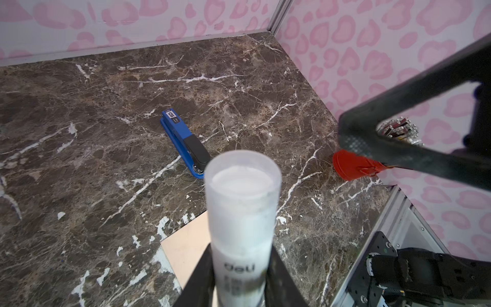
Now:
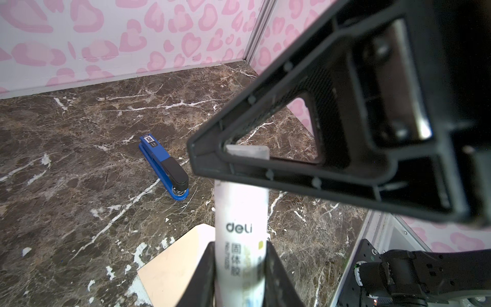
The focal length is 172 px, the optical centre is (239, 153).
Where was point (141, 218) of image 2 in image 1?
[163, 193]
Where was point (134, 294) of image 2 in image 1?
[158, 262]
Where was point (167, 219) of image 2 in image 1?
[188, 196]
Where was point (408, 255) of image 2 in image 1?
[433, 256]
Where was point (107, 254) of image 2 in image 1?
[133, 224]
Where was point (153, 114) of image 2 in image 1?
[173, 87]
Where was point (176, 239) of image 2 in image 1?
[196, 215]
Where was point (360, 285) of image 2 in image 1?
[371, 275]
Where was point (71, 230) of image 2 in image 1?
[99, 199]
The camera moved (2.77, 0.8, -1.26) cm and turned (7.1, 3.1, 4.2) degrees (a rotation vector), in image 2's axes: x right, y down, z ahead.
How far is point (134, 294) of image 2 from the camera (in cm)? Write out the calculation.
Same point in image 1: (158, 262)
Lens distortion: small, but non-square pixels can throw off triangulation
Depth by eye ≈ 26.8 cm
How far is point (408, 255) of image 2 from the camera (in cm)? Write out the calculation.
Same point in image 1: (433, 256)
Lens distortion: small, but non-square pixels can throw off triangulation
Depth by eye ≈ 32.8 cm
